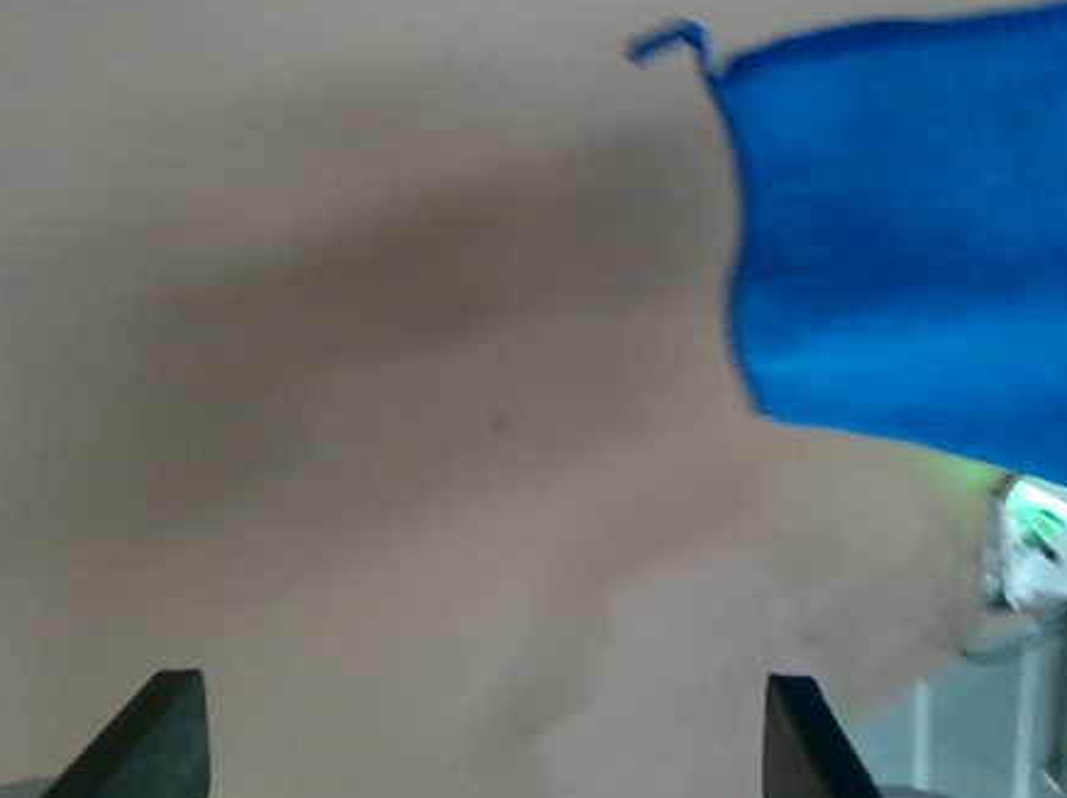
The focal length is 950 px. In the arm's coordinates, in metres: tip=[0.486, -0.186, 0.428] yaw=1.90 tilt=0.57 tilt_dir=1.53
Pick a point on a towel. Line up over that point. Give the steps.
Towel: at (1029, 255)
Going straight down, the gripper lands at: (125, 305)
Offset right in the image ~ 0.225 m
Offset up in the image ~ 0.054 m
Image right, in the arm's axes = (cos(yaw), sin(yaw)) = (cos(1.90), sin(1.90)) = (-0.323, 0.946)
Image up, in the arm's axes = (-sin(yaw), cos(yaw)) = (-0.946, -0.323)
Move = offset right * image right + offset up * image up = 0.225 * (-0.323, 0.946) + 0.054 * (-0.946, -0.323) = (-0.124, 0.195) m
Target = tip + move = (0.486, -0.186) + (-0.124, 0.195) = (0.362, 0.009) m
Length of the move = sqrt((-0.124)**2 + 0.195**2) = 0.231 m
Lined up before the move (within 0.02 m)? 0.231 >= 0.02, so no
